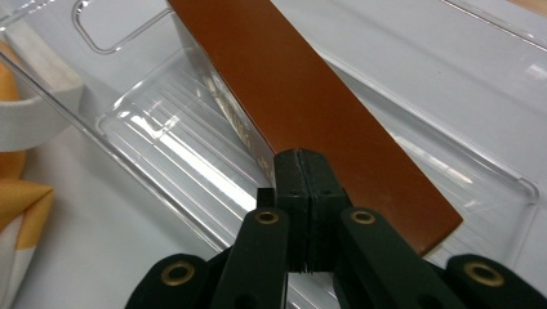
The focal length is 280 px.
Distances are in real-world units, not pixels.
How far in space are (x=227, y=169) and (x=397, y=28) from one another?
182mm

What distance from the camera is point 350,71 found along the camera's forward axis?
21.1 centimetres

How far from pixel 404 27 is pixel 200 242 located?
0.228 m

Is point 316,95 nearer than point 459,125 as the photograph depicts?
Yes

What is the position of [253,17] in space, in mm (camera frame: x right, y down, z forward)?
(-10, -69, 140)

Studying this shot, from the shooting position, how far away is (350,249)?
0.211 ft

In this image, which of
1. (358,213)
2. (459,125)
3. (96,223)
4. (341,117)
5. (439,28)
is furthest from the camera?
(439,28)

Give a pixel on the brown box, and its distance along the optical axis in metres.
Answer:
(289, 83), 0.118 metres

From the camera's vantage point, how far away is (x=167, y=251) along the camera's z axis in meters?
0.156

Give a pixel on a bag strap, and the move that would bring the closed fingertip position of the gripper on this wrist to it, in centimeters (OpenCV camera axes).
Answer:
[25,116], offset (-11.9, -2.3, 1.1)

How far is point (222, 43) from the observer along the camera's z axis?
5.05 inches

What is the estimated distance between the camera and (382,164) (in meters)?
0.097

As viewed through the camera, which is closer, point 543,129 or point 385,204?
point 385,204

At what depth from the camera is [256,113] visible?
0.109 metres

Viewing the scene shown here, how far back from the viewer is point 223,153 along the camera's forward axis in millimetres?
180

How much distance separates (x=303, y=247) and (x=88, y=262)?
0.137 meters

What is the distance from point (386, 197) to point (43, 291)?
17.6cm

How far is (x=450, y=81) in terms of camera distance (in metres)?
0.210

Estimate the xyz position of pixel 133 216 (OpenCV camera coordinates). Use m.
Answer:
(-0.082, 0.037, 0.163)
